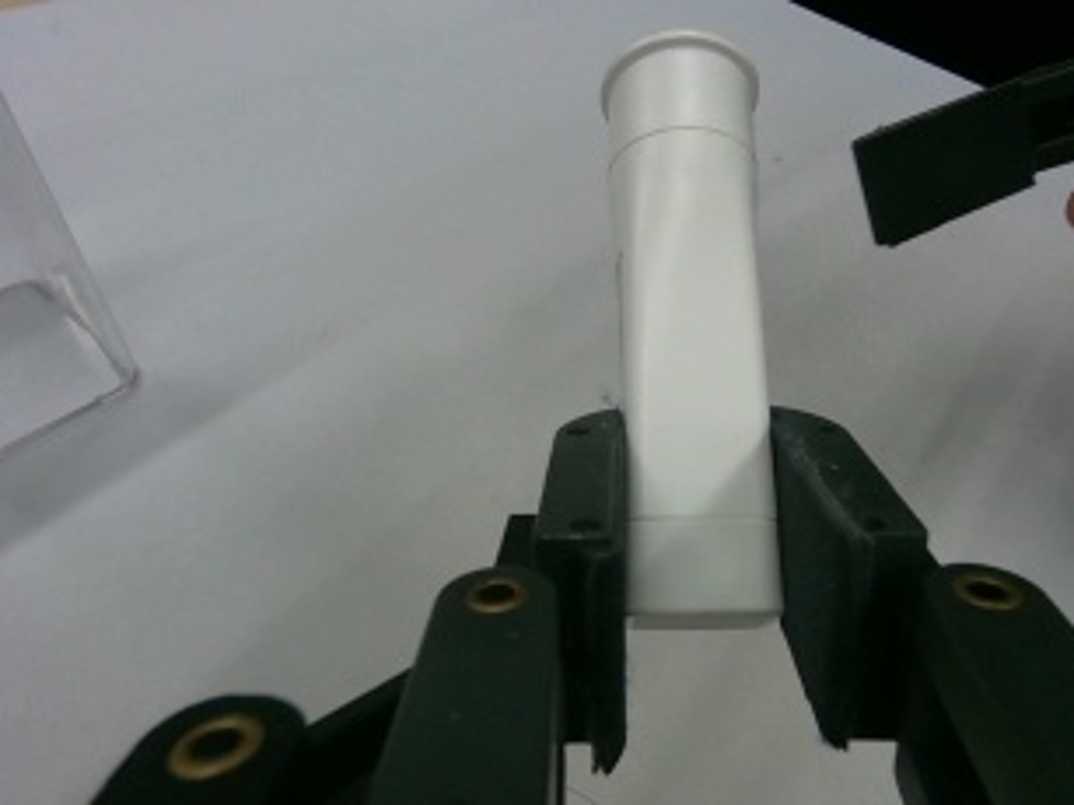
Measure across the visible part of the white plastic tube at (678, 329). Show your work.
Physical size ≈ 1.7 cm
Edges: (623, 332), (759, 326)
Size in pixels = sqrt((759 - 623)^2 + (332 - 326)^2) = 136 px
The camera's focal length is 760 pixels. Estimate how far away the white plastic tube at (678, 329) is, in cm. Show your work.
Depth = focal length * physical size / size in pixels = 760 * 1.7 / 136 = 9.5 cm
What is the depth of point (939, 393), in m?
0.254
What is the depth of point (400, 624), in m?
0.176
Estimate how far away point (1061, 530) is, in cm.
22.4
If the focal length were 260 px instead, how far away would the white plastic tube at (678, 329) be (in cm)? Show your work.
Depth = focal length * physical size / size in pixels = 260 * 1.7 / 136 = 3.2 cm
